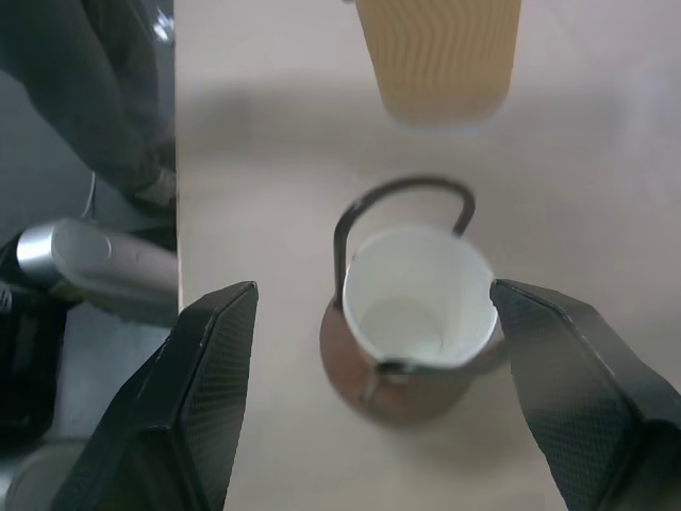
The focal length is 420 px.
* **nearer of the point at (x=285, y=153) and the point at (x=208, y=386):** point at (x=208, y=386)
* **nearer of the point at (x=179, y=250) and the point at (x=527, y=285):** point at (x=527, y=285)
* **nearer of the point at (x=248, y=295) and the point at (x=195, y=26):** point at (x=248, y=295)
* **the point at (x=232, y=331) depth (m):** 0.083
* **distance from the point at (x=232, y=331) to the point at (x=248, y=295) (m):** 0.013
